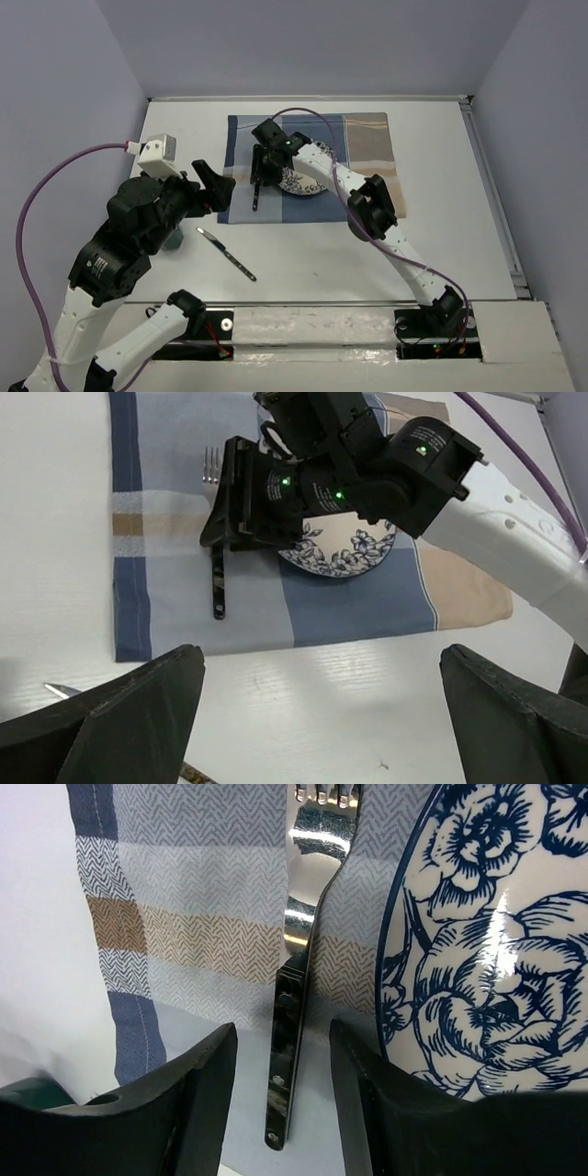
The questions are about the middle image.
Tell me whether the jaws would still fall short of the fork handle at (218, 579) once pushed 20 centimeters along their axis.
yes
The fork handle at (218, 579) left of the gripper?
yes
